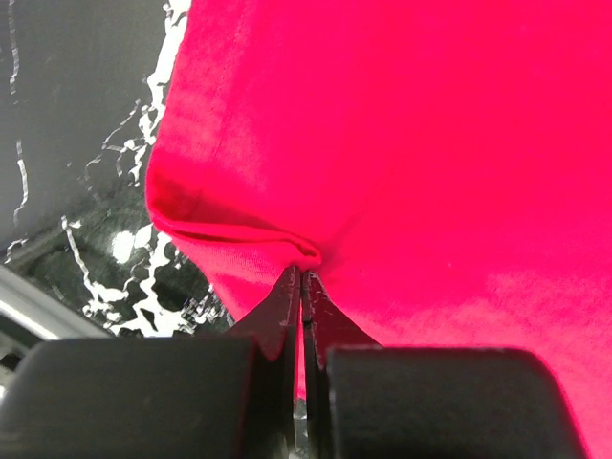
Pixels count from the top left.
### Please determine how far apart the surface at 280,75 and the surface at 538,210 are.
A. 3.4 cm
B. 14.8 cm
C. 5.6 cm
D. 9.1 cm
D. 9.1 cm

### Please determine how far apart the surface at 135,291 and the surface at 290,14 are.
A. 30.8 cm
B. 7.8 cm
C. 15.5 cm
C. 15.5 cm

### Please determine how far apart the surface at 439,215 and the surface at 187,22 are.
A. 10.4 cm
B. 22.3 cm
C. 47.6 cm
A. 10.4 cm

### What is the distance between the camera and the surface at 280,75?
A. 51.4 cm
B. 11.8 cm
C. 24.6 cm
B. 11.8 cm

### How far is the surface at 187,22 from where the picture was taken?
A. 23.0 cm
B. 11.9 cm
B. 11.9 cm

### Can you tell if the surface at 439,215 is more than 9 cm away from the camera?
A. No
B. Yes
B. Yes

